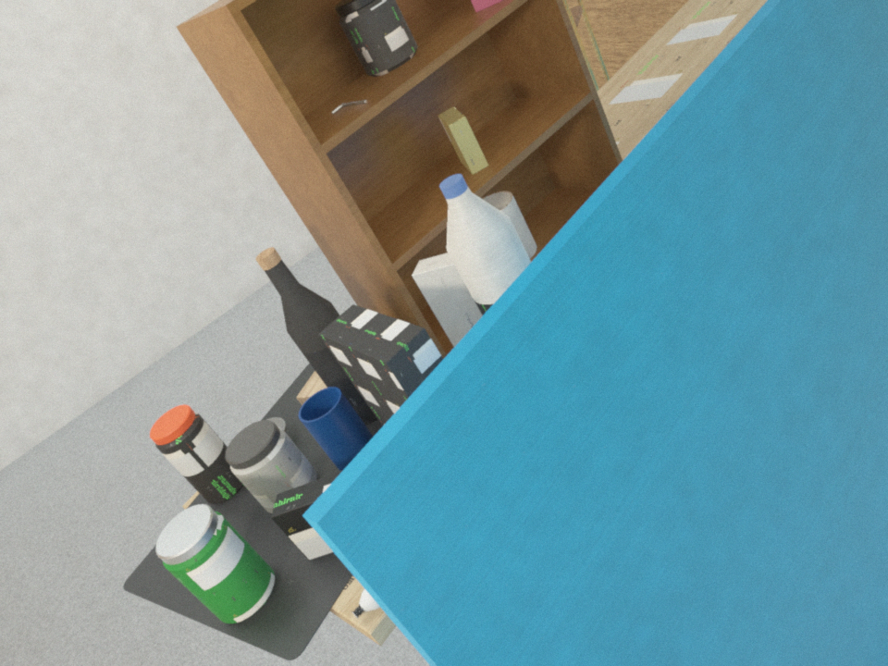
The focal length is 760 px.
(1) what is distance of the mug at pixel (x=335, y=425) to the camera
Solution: about 104 centimeters
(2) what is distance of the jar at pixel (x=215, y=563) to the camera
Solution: about 90 centimeters
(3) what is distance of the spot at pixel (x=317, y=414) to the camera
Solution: about 109 centimeters
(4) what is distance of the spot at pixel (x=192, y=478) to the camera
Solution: about 114 centimeters
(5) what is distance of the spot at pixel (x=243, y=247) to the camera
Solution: about 435 centimeters
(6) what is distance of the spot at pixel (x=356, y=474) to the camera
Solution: about 57 centimeters
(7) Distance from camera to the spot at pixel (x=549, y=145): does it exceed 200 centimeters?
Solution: nope
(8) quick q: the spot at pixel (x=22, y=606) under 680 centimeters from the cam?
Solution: yep
